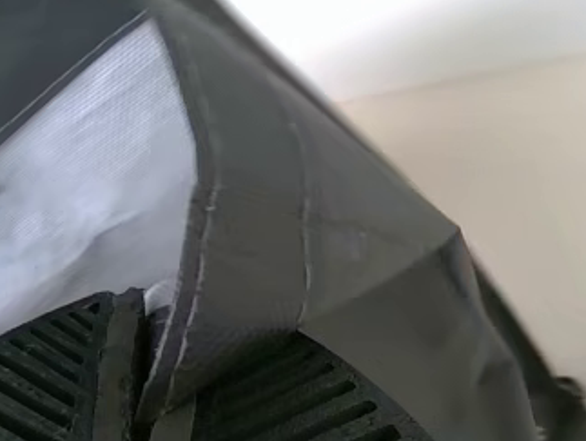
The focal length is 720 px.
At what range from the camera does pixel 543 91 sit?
52.6cm

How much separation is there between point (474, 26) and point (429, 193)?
12.0cm

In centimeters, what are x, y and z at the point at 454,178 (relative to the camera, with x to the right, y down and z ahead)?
(11.6, -2.9, 53.9)

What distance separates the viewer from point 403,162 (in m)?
0.572

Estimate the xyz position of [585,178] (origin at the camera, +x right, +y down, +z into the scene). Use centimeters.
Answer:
(18.5, -2.6, 47.9)

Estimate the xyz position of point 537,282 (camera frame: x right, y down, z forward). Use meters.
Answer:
(0.153, 0.040, 0.467)

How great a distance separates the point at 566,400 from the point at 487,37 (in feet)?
0.827

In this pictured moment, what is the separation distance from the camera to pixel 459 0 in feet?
1.621

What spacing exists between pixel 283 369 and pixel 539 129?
456mm

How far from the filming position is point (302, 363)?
0.100 meters

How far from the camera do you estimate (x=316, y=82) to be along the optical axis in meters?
0.620

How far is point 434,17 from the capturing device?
1.686 feet

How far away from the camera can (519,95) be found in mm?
535

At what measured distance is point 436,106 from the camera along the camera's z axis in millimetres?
578

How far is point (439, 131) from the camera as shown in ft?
1.853

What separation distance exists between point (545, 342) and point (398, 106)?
237 millimetres

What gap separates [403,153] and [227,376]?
1.618ft
